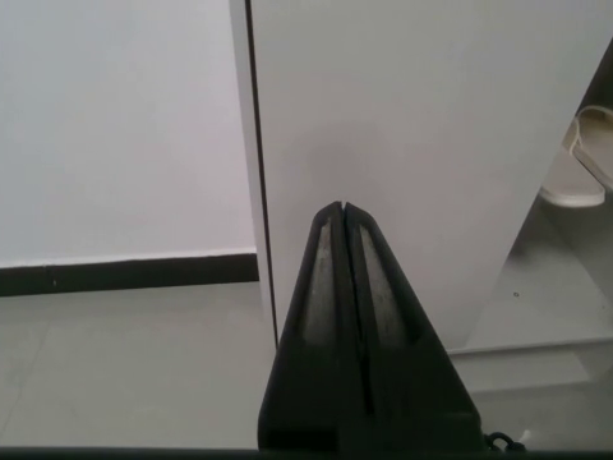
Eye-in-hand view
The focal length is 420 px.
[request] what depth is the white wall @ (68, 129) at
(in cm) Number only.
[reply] 56.7
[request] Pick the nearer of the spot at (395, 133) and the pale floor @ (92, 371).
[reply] spot at (395, 133)
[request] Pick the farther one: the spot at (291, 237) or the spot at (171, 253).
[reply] spot at (171, 253)
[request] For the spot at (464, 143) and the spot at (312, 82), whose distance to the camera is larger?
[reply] spot at (464, 143)
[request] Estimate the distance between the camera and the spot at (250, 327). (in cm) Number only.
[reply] 71.4
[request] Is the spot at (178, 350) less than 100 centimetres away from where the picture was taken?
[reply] yes
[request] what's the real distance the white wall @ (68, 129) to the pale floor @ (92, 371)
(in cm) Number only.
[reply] 36.9
